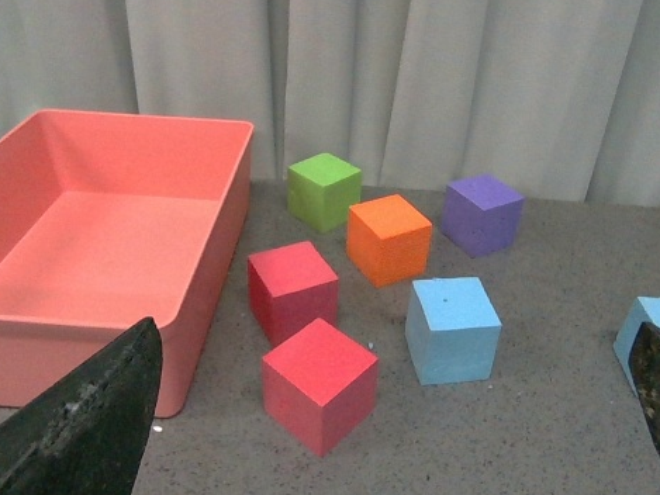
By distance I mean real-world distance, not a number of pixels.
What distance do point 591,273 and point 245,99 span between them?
43.6cm

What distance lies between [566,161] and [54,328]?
0.591 meters

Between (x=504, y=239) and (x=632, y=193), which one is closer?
(x=504, y=239)

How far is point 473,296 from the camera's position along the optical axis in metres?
0.450

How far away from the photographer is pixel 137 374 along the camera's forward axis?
0.286ft

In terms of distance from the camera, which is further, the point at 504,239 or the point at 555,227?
the point at 555,227

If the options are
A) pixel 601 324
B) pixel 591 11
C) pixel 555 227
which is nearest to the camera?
pixel 601 324

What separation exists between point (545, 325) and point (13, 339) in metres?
0.431

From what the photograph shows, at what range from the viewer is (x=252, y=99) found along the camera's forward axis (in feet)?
2.185

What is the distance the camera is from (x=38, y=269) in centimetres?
55.3

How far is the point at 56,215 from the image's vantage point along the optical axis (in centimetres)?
62.9

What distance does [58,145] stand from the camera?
63.9cm

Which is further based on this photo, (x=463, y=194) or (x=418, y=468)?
(x=463, y=194)

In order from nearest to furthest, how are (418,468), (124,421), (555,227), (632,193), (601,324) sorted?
(124,421) → (418,468) → (601,324) → (555,227) → (632,193)

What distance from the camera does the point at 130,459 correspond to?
8.9 cm

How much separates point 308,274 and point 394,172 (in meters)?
0.284

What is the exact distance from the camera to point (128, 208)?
0.646 meters

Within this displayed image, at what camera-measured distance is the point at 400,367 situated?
0.466 metres

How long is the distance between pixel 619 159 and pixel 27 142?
692 mm

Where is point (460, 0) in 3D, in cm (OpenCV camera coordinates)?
(13.6, -25.6, 57.3)

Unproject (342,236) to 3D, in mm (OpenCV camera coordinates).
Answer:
(14, -12, 623)

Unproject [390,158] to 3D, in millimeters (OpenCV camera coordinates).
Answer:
(75, -111, 696)

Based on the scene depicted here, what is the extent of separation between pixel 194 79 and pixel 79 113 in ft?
0.437
